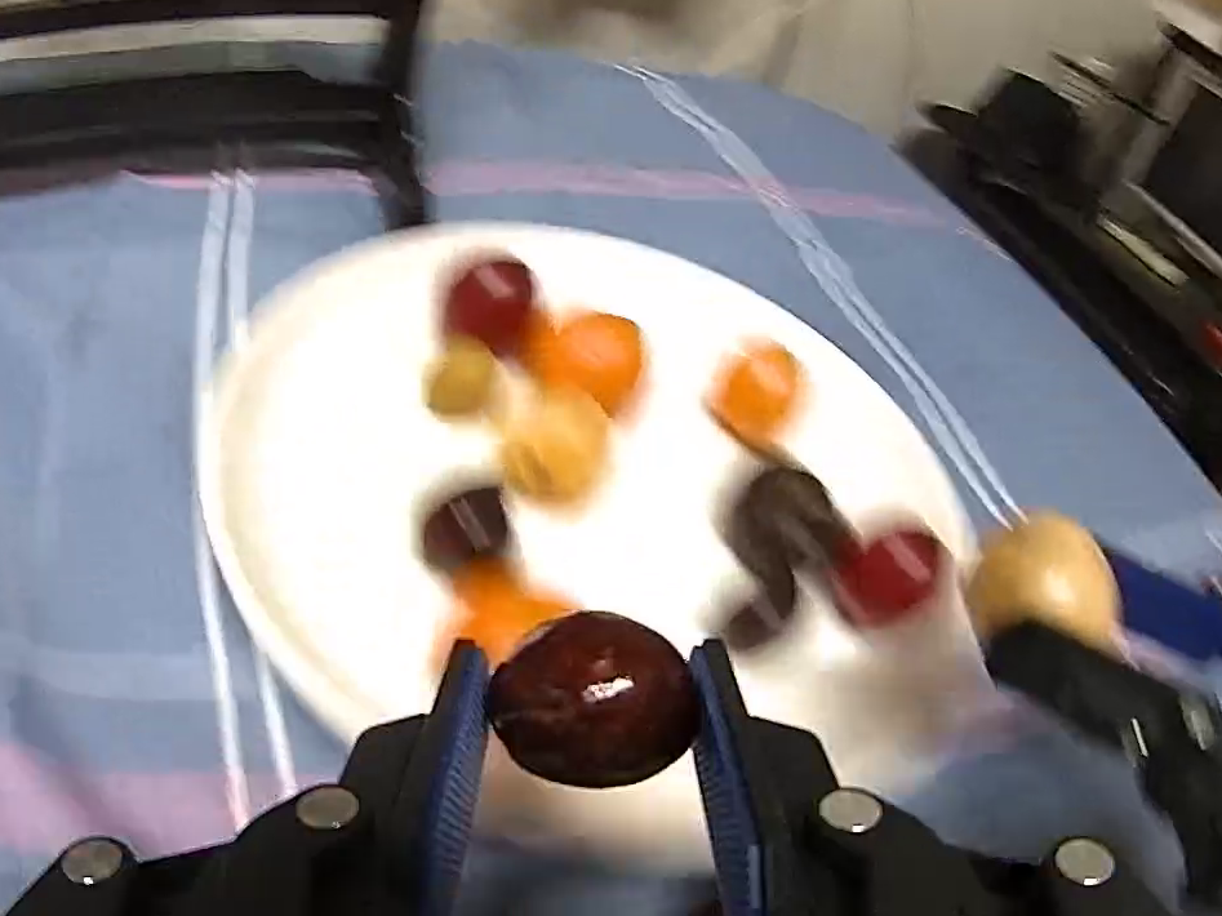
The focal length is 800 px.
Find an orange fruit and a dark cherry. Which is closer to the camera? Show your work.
Orange fruit: pixel (752, 399), depth ≈ 29.2 cm
Dark cherry: pixel (595, 701), depth ≈ 10.6 cm
Comparison: 10.6 < 29.2
Closer: dark cherry
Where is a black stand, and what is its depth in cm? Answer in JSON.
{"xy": [287, 101], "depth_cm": 34.8}
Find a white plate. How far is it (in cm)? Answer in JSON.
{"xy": [323, 457], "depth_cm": 24.5}
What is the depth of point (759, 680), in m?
0.232
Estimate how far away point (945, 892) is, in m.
0.064
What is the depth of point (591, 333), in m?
0.271
